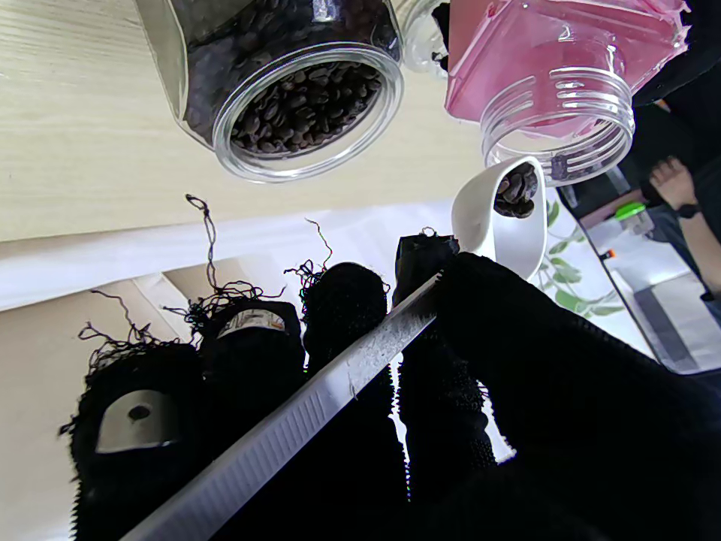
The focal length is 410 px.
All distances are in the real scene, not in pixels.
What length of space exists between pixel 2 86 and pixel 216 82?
0.650 feet

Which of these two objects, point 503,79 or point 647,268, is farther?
point 647,268

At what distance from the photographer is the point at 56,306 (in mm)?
399

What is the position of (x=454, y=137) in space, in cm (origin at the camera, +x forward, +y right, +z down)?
(61.4, 13.9, -19.8)

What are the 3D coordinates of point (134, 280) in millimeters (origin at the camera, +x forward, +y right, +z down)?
(451, -252, 11)

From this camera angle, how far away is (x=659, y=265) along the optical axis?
2638 mm

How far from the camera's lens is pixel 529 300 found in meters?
0.081

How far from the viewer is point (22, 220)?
38.2cm

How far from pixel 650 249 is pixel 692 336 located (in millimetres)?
605

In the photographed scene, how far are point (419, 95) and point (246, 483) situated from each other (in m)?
0.479

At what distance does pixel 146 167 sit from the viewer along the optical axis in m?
0.388

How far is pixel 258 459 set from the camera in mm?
62

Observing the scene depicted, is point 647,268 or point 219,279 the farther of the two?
point 647,268

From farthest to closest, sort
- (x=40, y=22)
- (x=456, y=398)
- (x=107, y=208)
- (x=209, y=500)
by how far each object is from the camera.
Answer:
1. (x=107, y=208)
2. (x=40, y=22)
3. (x=456, y=398)
4. (x=209, y=500)

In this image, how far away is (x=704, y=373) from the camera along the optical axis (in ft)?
8.750

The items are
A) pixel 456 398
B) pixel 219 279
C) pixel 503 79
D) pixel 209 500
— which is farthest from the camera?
pixel 219 279

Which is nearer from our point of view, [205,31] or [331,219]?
[205,31]

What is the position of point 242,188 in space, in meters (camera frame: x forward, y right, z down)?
(0.498, -0.145, -0.100)

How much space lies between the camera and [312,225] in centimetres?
64.3

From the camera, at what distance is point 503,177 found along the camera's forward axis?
14.1 centimetres

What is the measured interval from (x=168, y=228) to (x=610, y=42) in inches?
19.37

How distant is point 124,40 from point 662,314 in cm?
327.4
